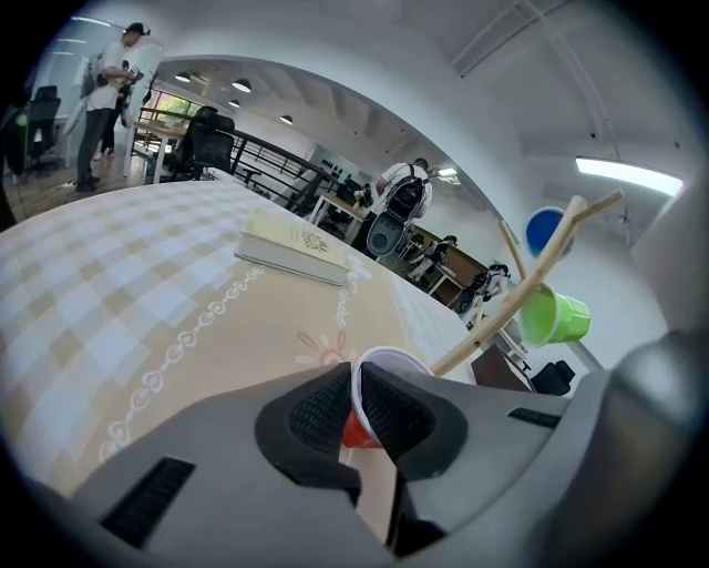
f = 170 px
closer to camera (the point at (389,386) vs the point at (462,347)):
point at (389,386)
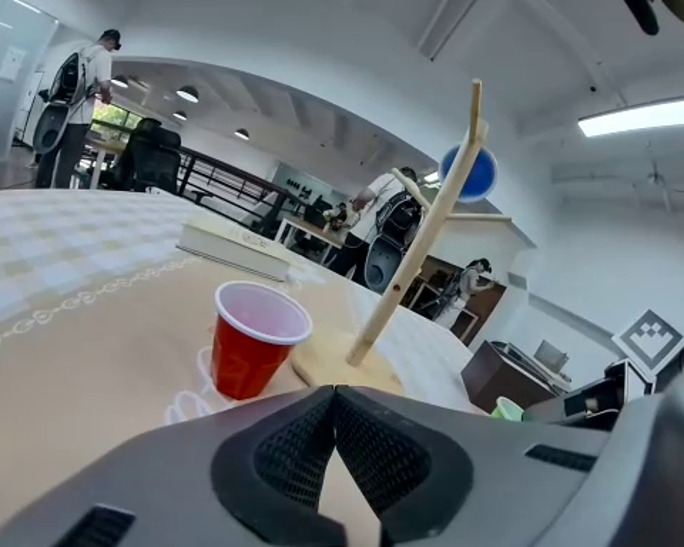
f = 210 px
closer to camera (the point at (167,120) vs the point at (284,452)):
point at (284,452)
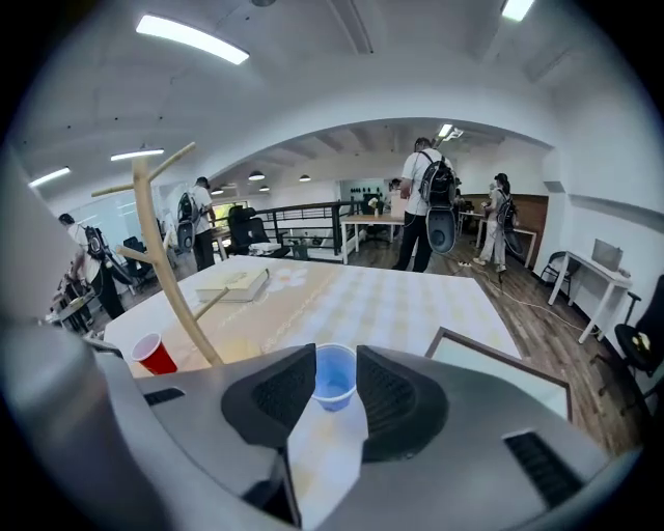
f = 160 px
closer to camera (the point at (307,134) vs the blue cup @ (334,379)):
blue cup @ (334,379)
